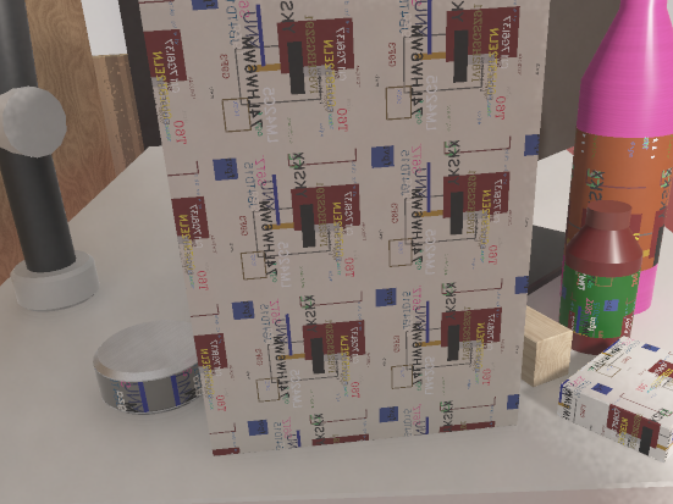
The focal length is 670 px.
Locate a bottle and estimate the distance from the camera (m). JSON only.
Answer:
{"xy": [601, 278], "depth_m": 0.486}

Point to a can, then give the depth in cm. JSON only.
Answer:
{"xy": [149, 367], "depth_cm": 45.8}

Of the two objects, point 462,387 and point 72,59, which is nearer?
point 462,387

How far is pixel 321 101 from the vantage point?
13.60 inches

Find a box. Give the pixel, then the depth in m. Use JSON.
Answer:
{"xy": [641, 397], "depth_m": 0.414}

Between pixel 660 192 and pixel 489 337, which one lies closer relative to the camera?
pixel 489 337

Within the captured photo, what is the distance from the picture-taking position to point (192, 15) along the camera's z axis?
32.5 cm

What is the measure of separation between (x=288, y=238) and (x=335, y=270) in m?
0.033

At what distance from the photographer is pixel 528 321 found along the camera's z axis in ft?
1.599

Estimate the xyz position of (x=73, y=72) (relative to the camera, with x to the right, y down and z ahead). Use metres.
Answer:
(-0.433, -0.295, 1.124)

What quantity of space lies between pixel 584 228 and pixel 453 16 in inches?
8.95

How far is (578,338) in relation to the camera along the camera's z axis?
51.2 cm

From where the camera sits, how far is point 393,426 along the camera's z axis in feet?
1.395

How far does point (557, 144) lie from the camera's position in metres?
0.742

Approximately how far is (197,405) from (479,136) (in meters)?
0.270

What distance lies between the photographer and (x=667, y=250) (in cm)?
68.6

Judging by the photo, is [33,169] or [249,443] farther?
[33,169]

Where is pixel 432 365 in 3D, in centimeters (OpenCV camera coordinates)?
(5.9, 7.0, 41.1)

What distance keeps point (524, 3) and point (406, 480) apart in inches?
10.52

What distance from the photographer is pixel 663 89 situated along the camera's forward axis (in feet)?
1.625
